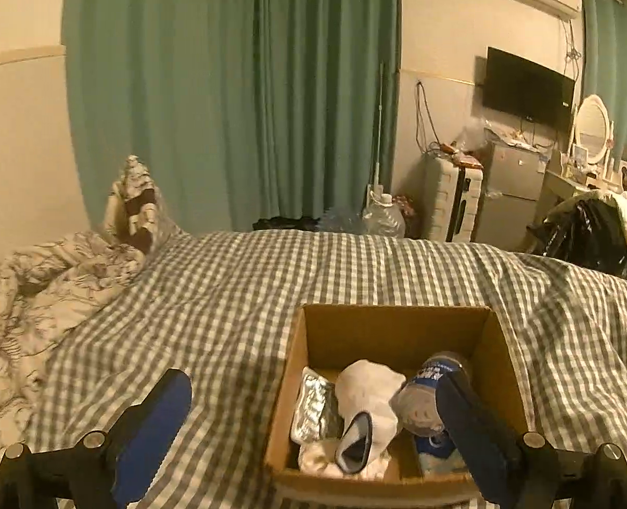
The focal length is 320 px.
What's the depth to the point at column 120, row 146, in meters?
The point at column 120, row 146 sits about 0.826 m away.

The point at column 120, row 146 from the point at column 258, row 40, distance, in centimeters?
Straight line: 147.5 cm.

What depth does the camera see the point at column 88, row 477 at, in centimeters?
The depth is 4.7 cm.

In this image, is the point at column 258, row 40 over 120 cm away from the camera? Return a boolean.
True

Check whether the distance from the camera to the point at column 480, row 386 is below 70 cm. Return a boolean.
True

